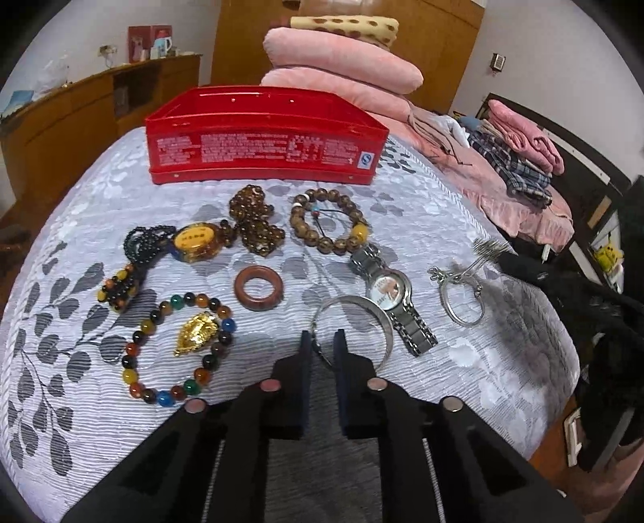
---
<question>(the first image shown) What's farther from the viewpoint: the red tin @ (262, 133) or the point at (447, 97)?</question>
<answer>the point at (447, 97)</answer>
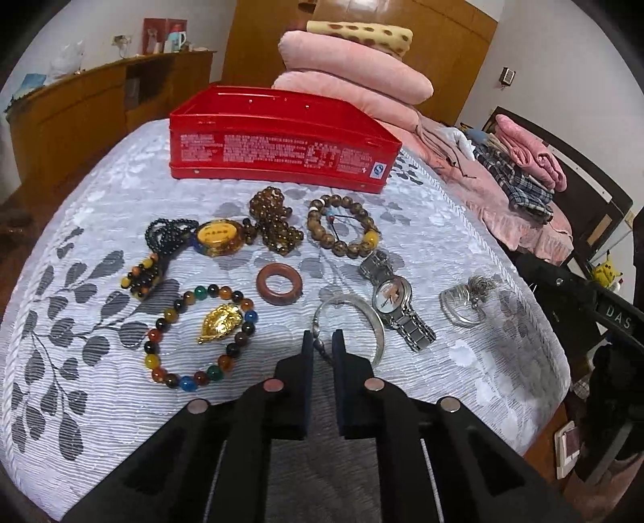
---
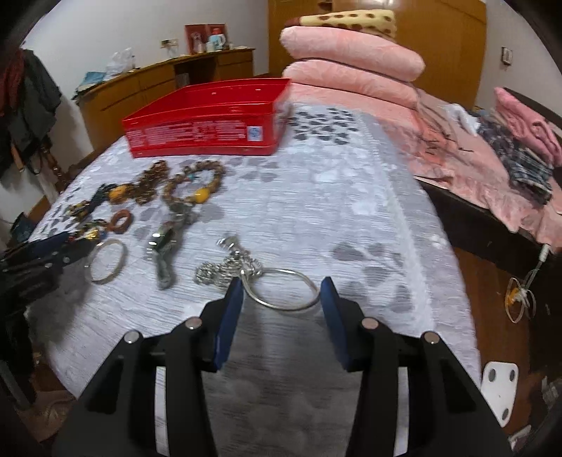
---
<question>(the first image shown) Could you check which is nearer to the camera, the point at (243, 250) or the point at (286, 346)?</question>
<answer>The closer one is the point at (286, 346).</answer>
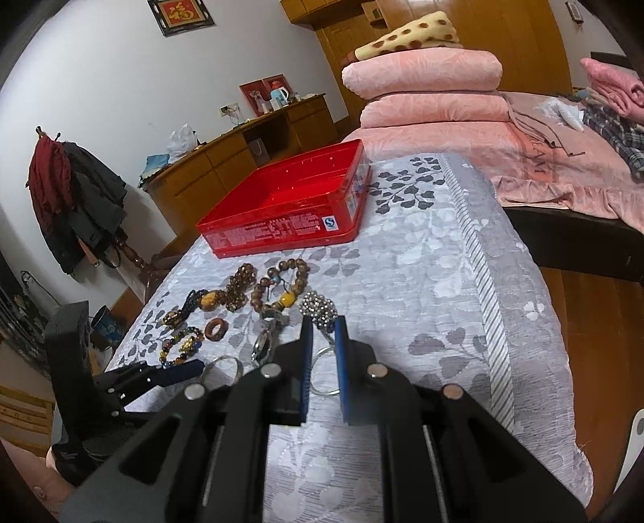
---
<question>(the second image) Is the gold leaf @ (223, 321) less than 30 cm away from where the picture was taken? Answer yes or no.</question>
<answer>yes</answer>
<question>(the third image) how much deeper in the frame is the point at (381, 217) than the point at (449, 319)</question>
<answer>7.3 cm behind.</answer>
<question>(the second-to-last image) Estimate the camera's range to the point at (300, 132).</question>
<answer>It's 31.3 cm away.</answer>
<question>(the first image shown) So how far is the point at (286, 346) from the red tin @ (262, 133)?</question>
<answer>Roughly 18.1 cm.</answer>
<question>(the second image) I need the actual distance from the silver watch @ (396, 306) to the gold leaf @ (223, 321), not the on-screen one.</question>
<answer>approx 10.7 cm</answer>
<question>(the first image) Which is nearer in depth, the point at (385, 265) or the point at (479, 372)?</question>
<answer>The point at (479, 372) is in front.</answer>
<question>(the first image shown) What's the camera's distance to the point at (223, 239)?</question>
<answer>16.1 cm, roughly.</answer>
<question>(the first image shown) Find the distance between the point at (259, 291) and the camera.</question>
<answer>About 14.2 cm from the camera.</answer>
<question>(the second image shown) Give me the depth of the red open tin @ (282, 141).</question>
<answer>Roughly 20.9 cm.</answer>
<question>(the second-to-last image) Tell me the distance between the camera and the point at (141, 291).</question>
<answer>It's 13.3 cm away.</answer>
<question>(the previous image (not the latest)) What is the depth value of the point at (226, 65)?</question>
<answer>I'd estimate 183.9 cm.</answer>
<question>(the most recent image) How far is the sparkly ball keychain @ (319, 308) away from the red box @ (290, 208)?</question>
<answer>Approximately 17.4 cm.</answer>
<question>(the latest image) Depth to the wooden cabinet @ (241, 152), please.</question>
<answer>178.6 cm, roughly.</answer>
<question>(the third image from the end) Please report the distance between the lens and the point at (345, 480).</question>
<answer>Maybe 8.9 cm.</answer>
